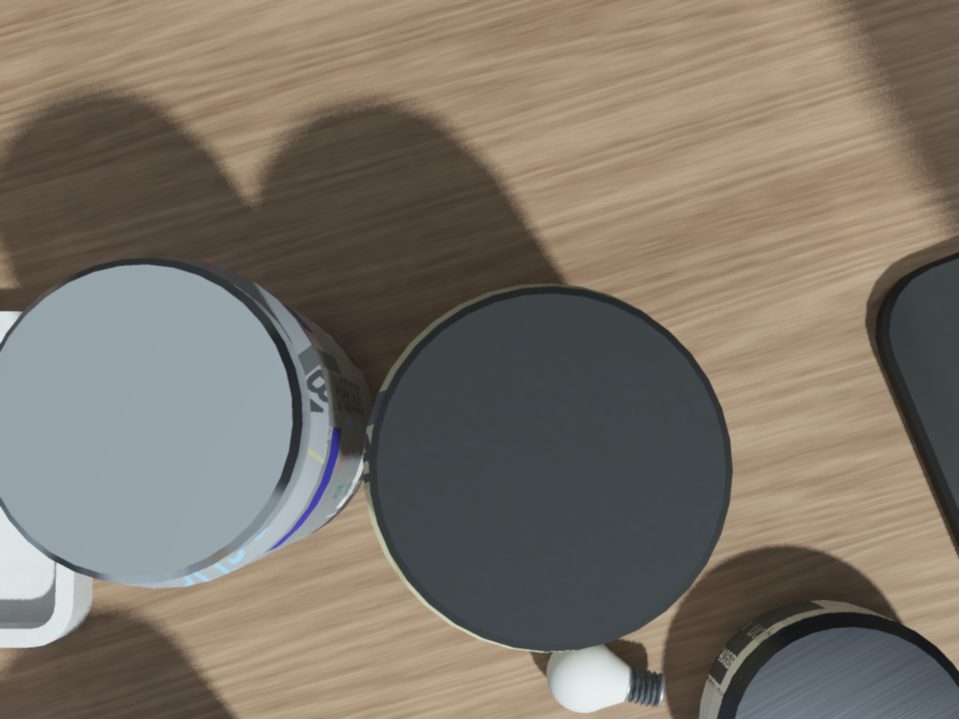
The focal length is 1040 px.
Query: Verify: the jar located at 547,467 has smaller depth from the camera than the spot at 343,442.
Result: Yes.
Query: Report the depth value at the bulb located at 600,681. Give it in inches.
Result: 13.3
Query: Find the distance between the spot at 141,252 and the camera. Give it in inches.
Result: 14.8
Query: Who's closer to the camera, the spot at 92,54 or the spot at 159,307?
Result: spot at 159,307
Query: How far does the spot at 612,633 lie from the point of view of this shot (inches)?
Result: 9.0
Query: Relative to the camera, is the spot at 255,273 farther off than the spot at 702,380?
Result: Yes.
